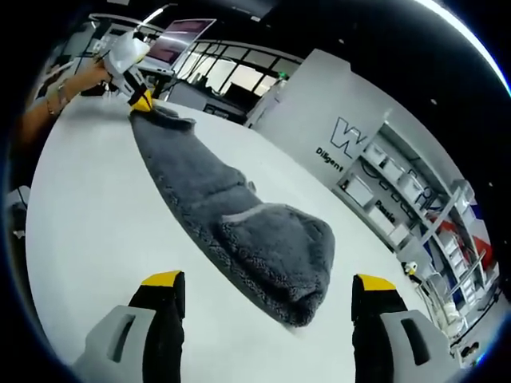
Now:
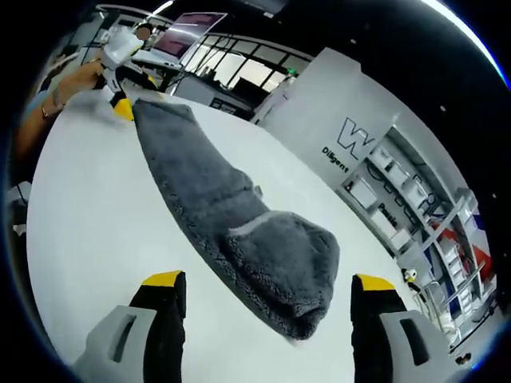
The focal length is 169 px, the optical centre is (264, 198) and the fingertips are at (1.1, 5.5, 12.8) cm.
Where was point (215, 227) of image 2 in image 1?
[209, 217]
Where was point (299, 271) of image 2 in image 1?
[294, 257]
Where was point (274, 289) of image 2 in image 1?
[268, 272]
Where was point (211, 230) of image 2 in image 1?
[206, 219]
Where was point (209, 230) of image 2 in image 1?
[203, 219]
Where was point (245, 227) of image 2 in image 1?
[238, 215]
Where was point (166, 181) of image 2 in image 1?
[162, 176]
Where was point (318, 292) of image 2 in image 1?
[315, 276]
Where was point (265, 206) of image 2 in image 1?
[258, 199]
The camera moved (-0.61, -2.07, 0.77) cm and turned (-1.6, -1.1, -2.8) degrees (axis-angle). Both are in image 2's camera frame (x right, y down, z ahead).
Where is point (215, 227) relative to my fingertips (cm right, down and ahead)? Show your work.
Same point in image 1: (209, 217)
Lens distortion: too large to triangulate
Depth by eye ≈ 19.4 cm
Right of the camera ≈ -6.0 cm
Down from the camera ≈ 3.5 cm
Offset = (right, down, depth) − fingertips = (-6.0, 3.5, 19.4) − (1.1, 5.5, 12.8) = (-7.1, -2.0, 6.6) cm
Would closing now pinch that exact spot? no
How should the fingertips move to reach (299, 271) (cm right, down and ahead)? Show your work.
Same point in image 1: (294, 257)
Lens distortion: too large to triangulate
Depth by eye ≈ 18.1 cm
Right of the camera ≈ 4.0 cm
Down from the camera ≈ 8.5 cm
Offset = (right, down, depth) − fingertips = (4.0, 8.5, 18.1) − (1.1, 5.5, 12.8) = (2.9, 3.0, 5.3) cm
Would closing now pinch that exact spot? no
